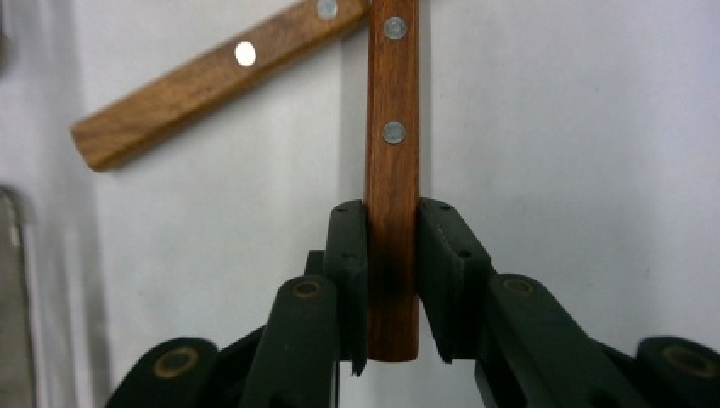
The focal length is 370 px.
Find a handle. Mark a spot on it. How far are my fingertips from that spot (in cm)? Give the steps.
Where the fingertips would meet: at (391, 228), depth ≈ 11.4 cm
Handle: at (123, 130), depth ≈ 11.1 cm
Ahead = object depth − fingertip depth = 11.1 − 11.4 = -0.3 cm
Right of the fingertips ≈ -8.1 cm
Down from the fingertips ≈ -3.0 cm
Total distance = √(ahead² + right² + down²) = √((-0.3)² + (-8.1)² + (-3.0)²) = 8.6 cm
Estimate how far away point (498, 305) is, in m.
0.062
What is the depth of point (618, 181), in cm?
11.2
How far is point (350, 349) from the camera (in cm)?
7.1
